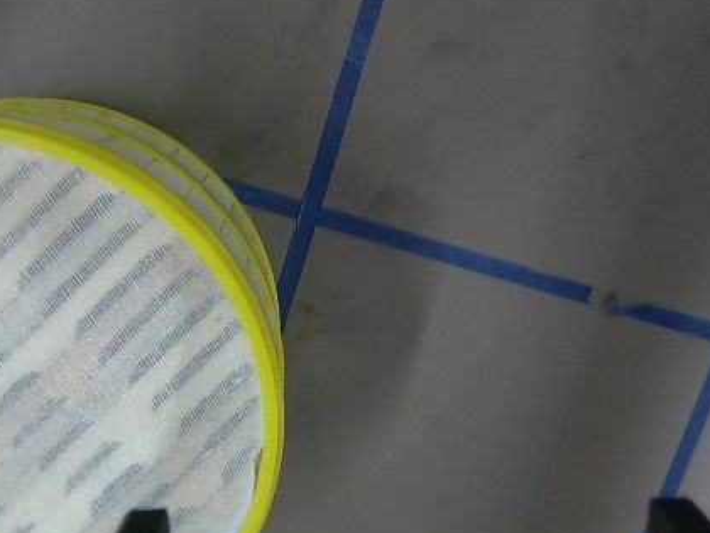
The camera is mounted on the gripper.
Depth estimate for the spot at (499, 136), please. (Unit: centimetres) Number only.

38.8

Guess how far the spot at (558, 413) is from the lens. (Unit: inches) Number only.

16.8

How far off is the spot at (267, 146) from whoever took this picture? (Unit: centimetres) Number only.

37.9

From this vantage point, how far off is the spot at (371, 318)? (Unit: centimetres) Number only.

40.4

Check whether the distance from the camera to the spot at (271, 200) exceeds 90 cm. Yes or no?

No

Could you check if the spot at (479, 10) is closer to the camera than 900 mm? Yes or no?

Yes

